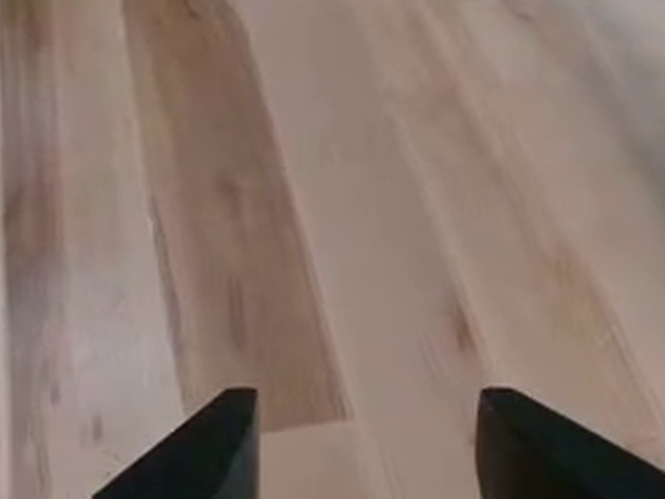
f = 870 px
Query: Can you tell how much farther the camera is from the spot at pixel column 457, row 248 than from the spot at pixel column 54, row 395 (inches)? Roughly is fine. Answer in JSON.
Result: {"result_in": 2}
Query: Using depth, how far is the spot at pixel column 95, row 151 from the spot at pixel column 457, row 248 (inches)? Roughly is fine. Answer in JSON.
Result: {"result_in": 5}
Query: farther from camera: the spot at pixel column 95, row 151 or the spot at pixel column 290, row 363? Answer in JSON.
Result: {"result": "spot at pixel column 95, row 151"}
